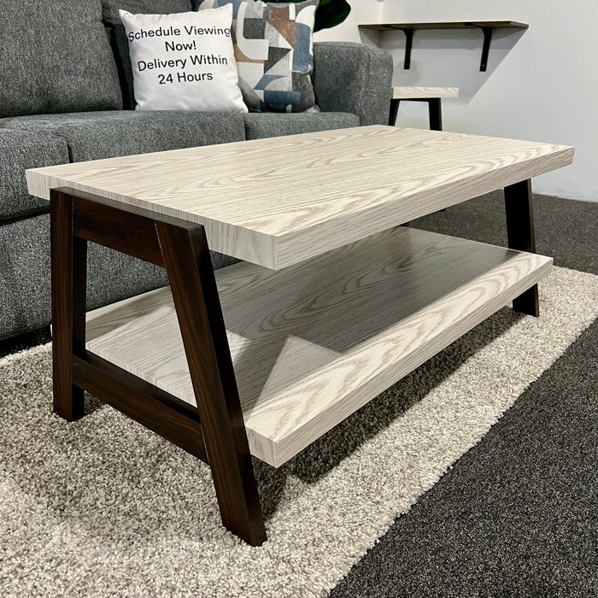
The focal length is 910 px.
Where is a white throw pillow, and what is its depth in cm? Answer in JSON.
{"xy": [184, 61], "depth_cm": 302.9}
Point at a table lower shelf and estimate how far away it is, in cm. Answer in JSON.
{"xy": [322, 329], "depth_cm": 195.9}
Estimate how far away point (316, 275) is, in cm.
229.4
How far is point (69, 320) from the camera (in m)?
1.824
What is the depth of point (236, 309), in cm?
206.8
